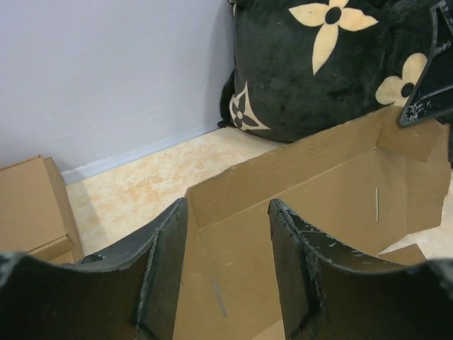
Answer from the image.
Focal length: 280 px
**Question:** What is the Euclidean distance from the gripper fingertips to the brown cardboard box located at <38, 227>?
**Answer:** Distance is 14.2 inches.

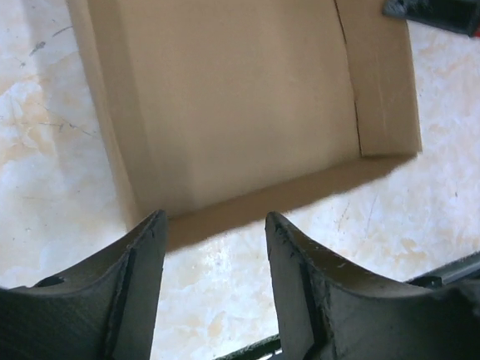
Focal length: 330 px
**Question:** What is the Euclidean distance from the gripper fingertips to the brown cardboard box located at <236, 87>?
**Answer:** Distance is 6.5 inches.

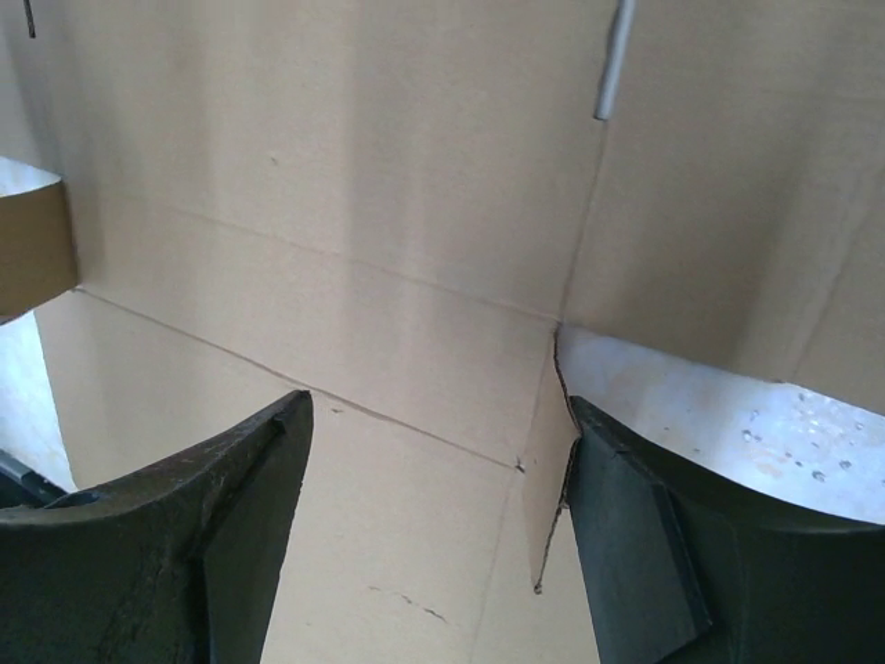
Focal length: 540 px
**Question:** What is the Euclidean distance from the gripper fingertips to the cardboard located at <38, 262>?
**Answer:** Distance is 9.1 inches.

